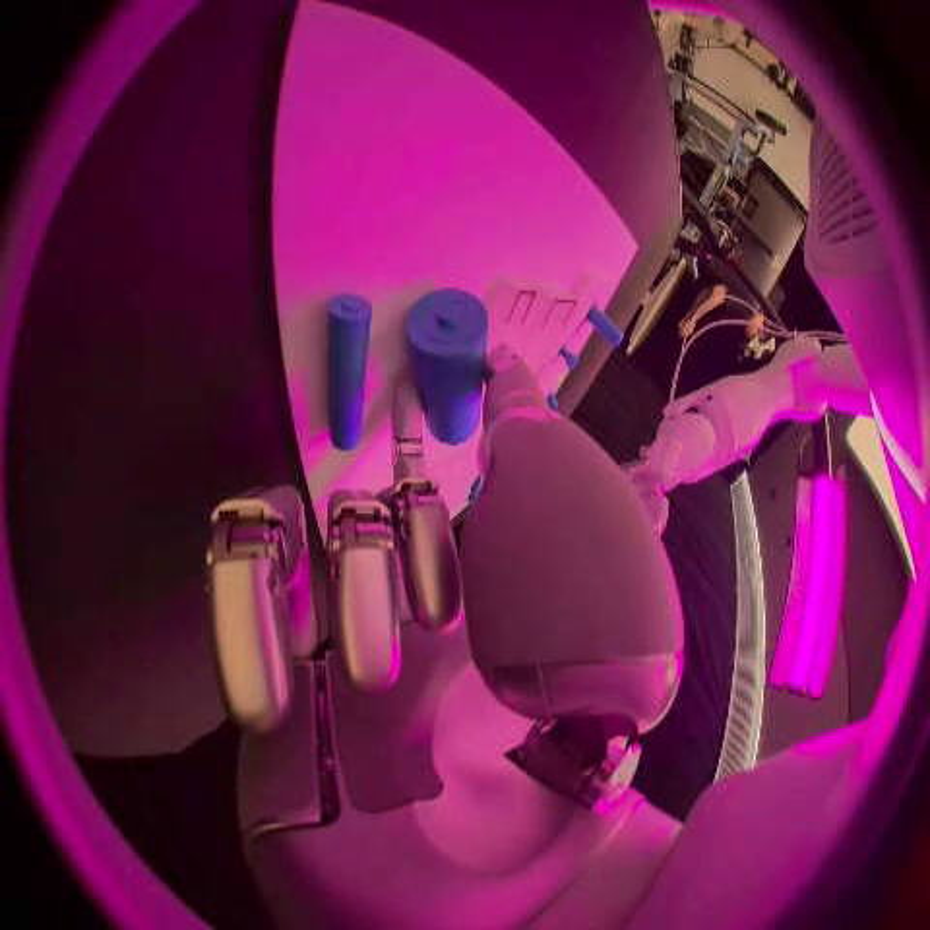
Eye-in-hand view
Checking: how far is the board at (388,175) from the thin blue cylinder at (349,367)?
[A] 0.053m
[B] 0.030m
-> [A]
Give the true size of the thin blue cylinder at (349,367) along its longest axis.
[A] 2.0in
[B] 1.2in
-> [A]
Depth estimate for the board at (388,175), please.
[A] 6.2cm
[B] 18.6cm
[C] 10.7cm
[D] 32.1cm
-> [A]
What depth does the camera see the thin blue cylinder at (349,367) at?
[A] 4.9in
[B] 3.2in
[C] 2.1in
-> [B]
